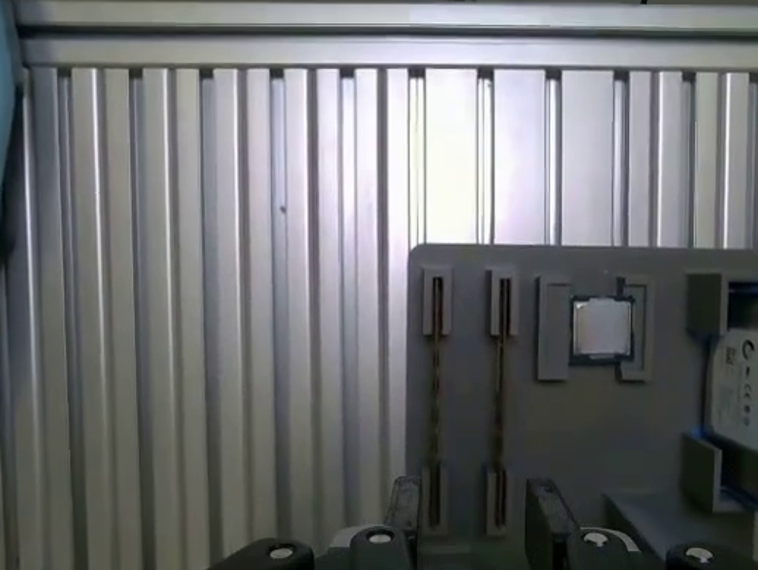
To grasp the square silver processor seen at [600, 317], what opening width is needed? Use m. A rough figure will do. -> Approx. 0.03 metres.
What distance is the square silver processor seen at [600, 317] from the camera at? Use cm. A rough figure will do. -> Approx. 32 centimetres.
